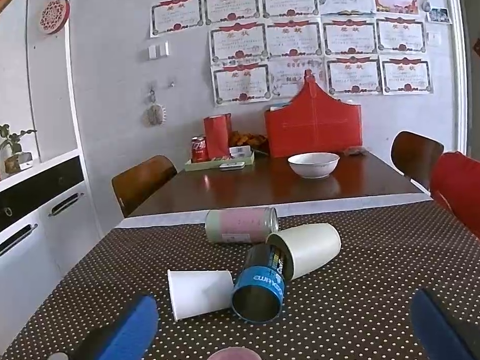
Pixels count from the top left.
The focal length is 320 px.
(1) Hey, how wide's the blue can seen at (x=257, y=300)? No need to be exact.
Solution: approx. 0.06m
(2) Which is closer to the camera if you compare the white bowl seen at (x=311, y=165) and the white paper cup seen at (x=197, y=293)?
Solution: the white paper cup
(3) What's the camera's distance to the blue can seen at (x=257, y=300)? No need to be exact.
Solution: approx. 0.41m
